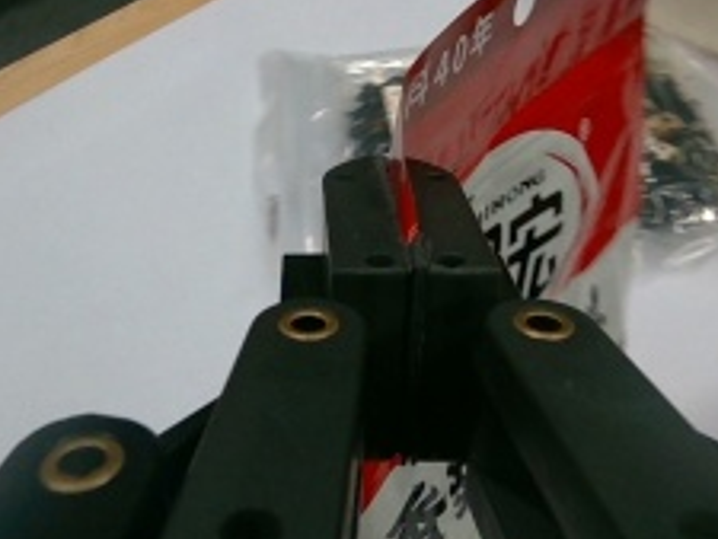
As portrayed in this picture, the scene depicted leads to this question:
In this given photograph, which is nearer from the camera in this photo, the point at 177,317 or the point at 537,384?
the point at 537,384

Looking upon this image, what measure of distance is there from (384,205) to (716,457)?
60 mm

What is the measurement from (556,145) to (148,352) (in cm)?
24.0

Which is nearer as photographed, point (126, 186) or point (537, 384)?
point (537, 384)

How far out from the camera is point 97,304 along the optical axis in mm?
334

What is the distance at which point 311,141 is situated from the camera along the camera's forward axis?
15.25 inches

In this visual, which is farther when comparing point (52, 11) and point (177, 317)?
point (52, 11)

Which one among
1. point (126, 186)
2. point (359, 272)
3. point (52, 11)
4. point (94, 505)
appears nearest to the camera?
point (94, 505)

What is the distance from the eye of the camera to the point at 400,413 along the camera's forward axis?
0.302 ft

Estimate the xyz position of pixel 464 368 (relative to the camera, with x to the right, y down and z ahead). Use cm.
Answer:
(1.3, 1.3, 9.0)

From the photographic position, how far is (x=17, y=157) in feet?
1.313

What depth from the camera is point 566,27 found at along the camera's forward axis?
119 millimetres

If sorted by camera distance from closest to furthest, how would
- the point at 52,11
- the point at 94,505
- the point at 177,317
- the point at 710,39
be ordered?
the point at 94,505
the point at 177,317
the point at 710,39
the point at 52,11

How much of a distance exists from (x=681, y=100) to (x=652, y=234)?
95 millimetres

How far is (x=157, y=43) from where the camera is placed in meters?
0.469

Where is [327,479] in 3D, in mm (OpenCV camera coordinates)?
(-3, 17, 57)

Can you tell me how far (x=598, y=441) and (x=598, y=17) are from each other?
3.27 inches

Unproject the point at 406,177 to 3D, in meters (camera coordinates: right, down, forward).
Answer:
(0.008, -0.016, 0.118)

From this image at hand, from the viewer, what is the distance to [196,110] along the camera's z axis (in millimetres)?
424

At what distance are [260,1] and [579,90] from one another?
0.424m

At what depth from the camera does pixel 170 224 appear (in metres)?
0.366

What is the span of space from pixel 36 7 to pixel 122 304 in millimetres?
1691

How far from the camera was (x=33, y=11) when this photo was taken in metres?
1.697
